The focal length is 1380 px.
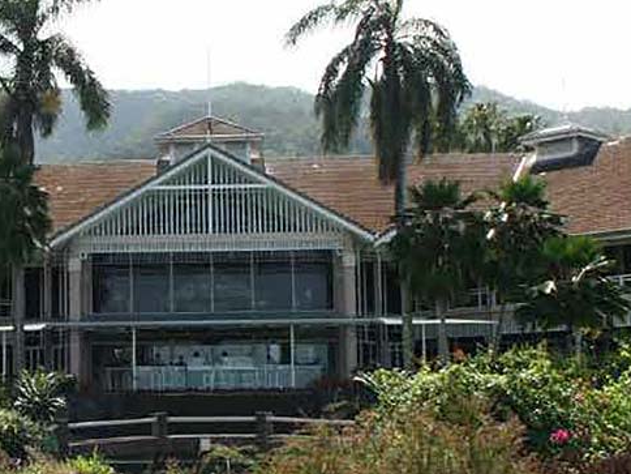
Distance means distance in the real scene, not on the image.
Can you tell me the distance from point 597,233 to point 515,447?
33.5 metres

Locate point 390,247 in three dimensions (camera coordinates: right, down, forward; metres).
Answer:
(2.15, 0.30, 39.88)

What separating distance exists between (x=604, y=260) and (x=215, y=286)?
13.0 meters

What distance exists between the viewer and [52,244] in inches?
1697

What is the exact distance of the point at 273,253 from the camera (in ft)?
147

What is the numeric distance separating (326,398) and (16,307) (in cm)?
969

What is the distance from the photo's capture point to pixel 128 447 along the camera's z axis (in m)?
30.3

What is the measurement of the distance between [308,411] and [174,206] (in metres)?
9.22

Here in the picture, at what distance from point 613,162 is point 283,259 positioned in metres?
12.7

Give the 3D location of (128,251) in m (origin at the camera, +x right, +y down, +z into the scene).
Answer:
(-6.00, 0.46, 44.10)

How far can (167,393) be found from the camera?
40339 millimetres

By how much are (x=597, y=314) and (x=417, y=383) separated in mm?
21169

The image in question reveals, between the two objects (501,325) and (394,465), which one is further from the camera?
(501,325)

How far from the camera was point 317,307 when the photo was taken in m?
45.2

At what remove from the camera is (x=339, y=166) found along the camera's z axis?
51593mm

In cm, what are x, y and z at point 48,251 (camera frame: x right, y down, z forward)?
(-846, 46, 4354)

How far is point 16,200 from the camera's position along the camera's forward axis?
38211mm

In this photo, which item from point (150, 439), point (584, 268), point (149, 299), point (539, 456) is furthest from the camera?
point (149, 299)

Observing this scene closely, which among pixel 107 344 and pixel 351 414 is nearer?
pixel 351 414

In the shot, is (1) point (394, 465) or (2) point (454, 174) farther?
(2) point (454, 174)

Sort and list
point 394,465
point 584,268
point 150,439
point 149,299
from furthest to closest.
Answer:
point 149,299 → point 584,268 → point 150,439 → point 394,465

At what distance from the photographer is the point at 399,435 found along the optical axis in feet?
38.3

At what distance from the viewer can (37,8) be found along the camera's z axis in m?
42.2
